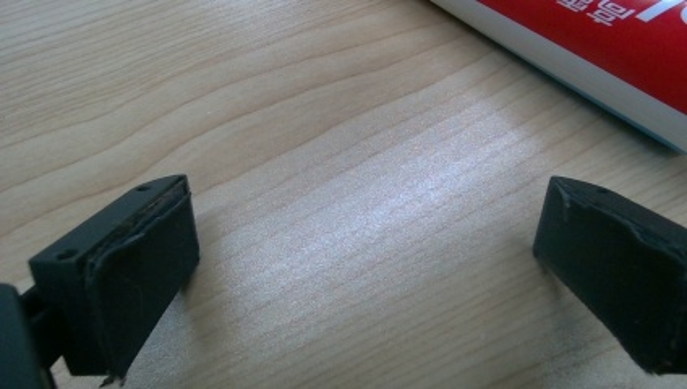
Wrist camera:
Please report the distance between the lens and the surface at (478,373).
9.0 centimeters.
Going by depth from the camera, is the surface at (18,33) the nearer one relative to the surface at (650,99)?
No.
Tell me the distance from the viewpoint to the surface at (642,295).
6.0 centimeters.
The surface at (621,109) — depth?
10.9 centimeters.
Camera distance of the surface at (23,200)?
10.4 centimeters.
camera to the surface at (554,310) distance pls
9.6 centimeters.
